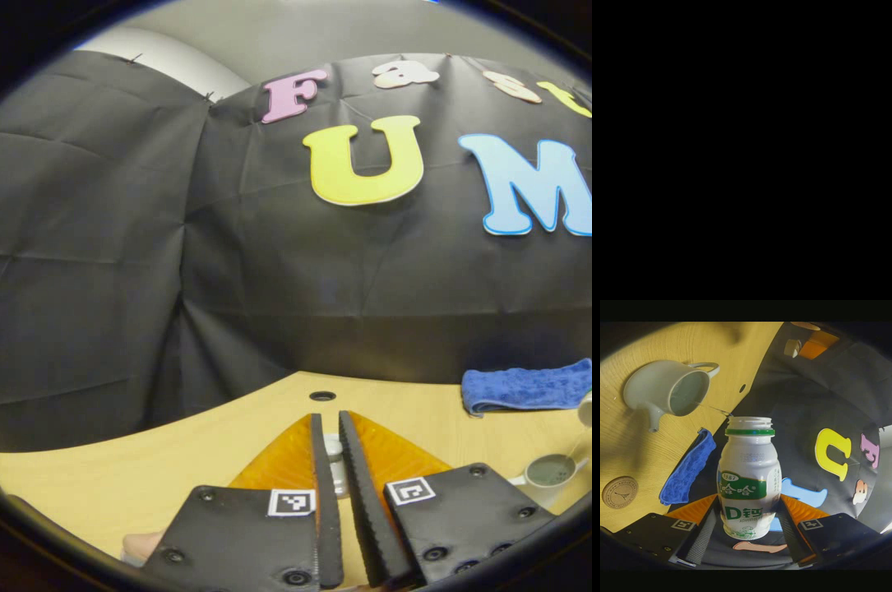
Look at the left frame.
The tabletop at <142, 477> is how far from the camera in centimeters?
21.1 cm
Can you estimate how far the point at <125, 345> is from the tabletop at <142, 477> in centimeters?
53.1 cm
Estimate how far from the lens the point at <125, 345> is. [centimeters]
63.9 cm
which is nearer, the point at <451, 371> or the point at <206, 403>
the point at <451, 371>
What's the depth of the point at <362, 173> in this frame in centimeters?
62.2 cm
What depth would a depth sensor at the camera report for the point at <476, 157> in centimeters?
46.2 cm
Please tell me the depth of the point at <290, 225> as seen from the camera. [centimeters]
71.0 cm
